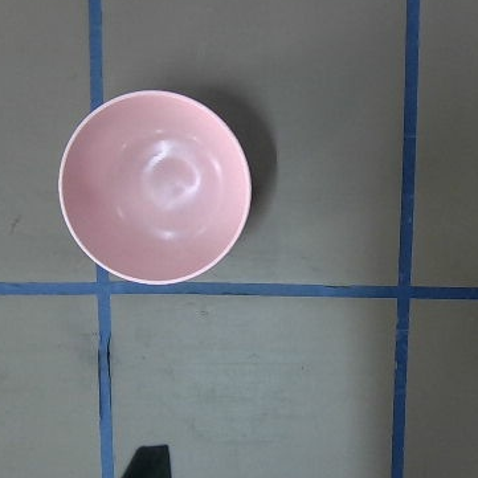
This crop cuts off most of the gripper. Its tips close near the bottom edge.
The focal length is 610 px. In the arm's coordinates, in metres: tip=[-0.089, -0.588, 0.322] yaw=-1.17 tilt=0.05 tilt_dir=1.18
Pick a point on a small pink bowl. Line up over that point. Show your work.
Small pink bowl: at (152, 183)
Where the gripper would land: (340, 279)
Gap right in the picture ≈ -0.143 m
Gap up in the picture ≈ 0.079 m
Picture right, in the arm's axes = (cos(yaw), sin(yaw)) = (cos(-1.17), sin(-1.17)) = (0.390, -0.921)
Picture up, in the arm's axes = (-sin(yaw), cos(yaw)) = (0.921, 0.390)
Move = gap right × picture right + gap up × picture up = -0.143 × (0.390, -0.921) + 0.079 × (0.921, 0.390) = (0.017, 0.163) m
Target = tip + move = (-0.089, -0.588) + (0.017, 0.163) = (-0.072, -0.425) m
Distance to move = √(0.017² + 0.163²) = 0.164 m
Lined up before the move (within 0.02 m)? 0.164 ≥ 0.02, so no
